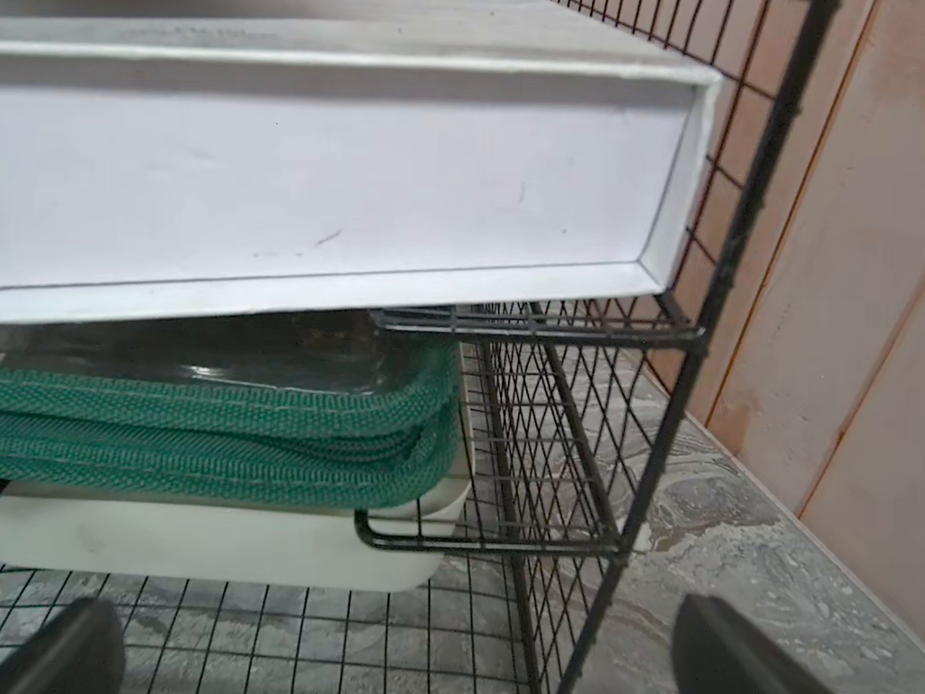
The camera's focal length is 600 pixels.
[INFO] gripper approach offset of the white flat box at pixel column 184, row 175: 38 millimetres
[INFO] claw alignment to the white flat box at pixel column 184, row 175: left 39 millimetres; up 58 millimetres
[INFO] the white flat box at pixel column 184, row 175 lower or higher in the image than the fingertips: higher
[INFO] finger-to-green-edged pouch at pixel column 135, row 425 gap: 87 millimetres
